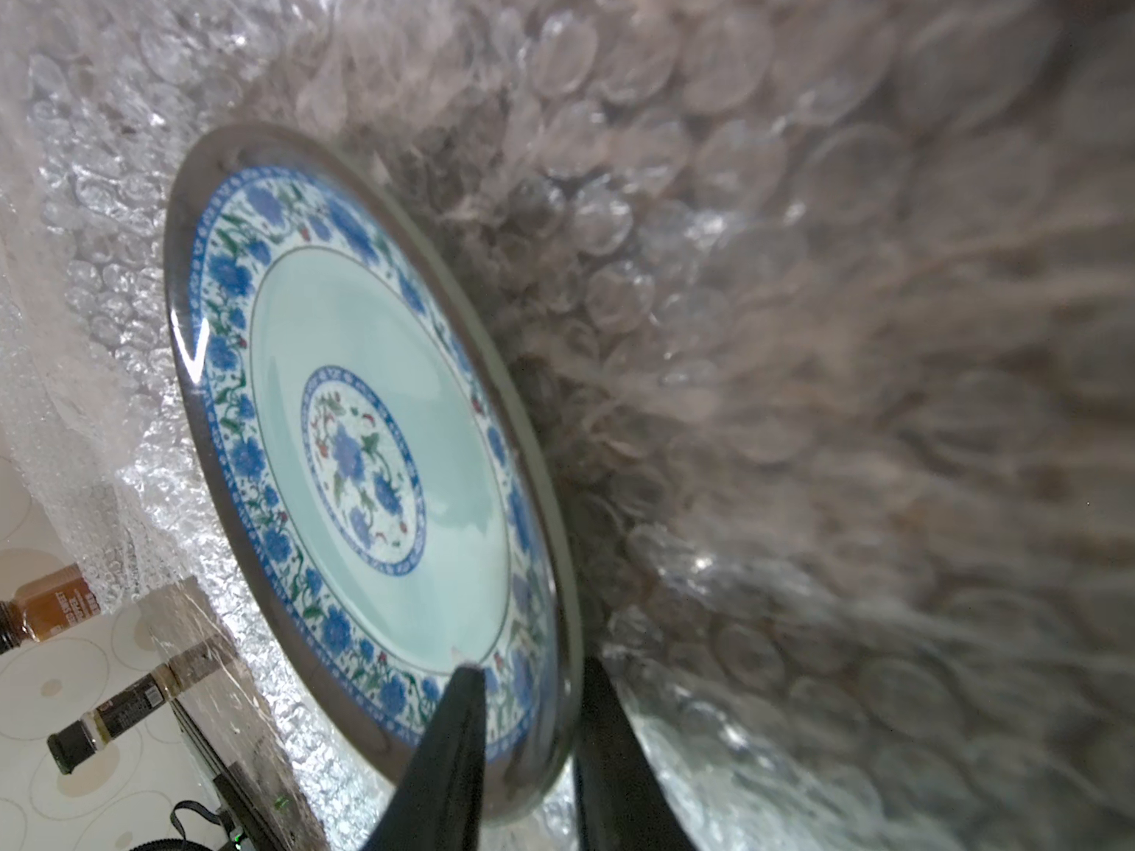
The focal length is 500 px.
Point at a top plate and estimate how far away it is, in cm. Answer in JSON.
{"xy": [369, 450], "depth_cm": 12.1}
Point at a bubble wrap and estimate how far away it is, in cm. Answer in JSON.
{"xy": [831, 222], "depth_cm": 5.2}
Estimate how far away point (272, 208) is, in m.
0.104
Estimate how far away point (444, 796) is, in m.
0.065
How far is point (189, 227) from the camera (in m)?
0.119
